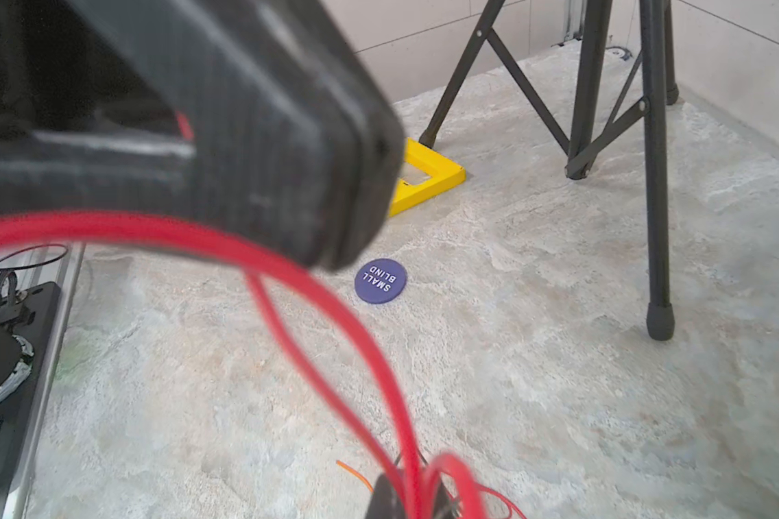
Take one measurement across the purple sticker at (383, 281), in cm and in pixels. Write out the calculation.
True size ≈ 4.9 cm
Endpoints: (355, 281), (406, 281)
Size in the image = 406 − 355 = 51 px
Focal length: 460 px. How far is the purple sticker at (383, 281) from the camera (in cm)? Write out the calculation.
Depth = focal length × true size / size in the image = 460 × 4.9 / 51 = 44.2 cm
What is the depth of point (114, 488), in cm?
34.6
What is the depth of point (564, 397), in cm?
33.8
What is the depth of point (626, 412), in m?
0.32
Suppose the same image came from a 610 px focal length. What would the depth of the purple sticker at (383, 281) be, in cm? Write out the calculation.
Depth = focal length × true size / size in the image = 610 × 4.9 / 51 = 58.6 cm
